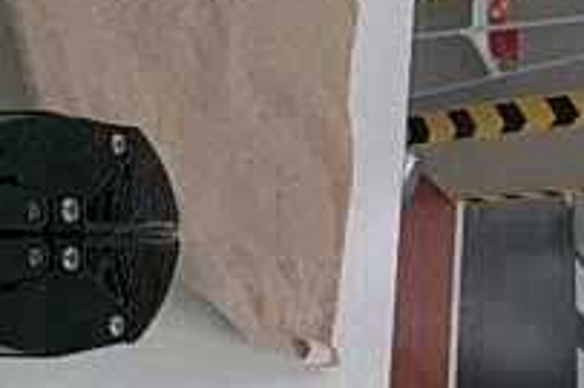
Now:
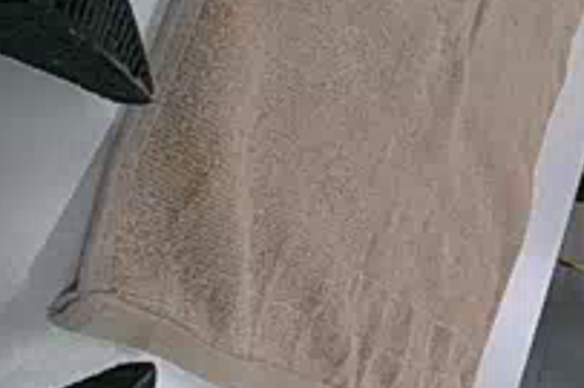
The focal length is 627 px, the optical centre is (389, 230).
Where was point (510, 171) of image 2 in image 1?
[314, 114]
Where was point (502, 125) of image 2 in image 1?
[289, 72]
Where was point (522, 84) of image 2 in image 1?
[302, 30]
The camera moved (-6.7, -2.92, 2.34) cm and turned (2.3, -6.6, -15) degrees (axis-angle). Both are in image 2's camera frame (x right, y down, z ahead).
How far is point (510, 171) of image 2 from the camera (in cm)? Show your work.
Same point in image 1: (314, 114)
Lens distortion: small
With the camera's turn undone = (314, 114) rotated by (-2.3, 6.6, 15) degrees = (415, 134)
Disparity in x = 415 - 510 = -95 px
Pixels from centre = 415 - 389 = 26 px
Depth = (focal length * move right - pixels from centre * move ahead) / disparity = (627 * (-6.7) - 26 * 2.34) / (-95) = (-4200.9 - 60.84) / (-95) = -4261.74 / (-95) = 44.9 cm
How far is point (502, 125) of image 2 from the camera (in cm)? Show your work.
Same point in image 1: (289, 72)
Lens distortion: small
With the camera's turn undone = (289, 72) rotated by (-2.3, 6.6, 15) degrees = (402, 89)
Disparity in x = 402 - 502 = -100 px
Pixels from centre = 402 - 389 = 13 px
Depth = (focal length * move right - pixels from centre * move ahead) / disparity = (627 * (-6.7) - 13 * 2.34) / (-100) = (-4200.9 - 30.42) / (-100) = -4231.32 / (-100) = 42.3 cm
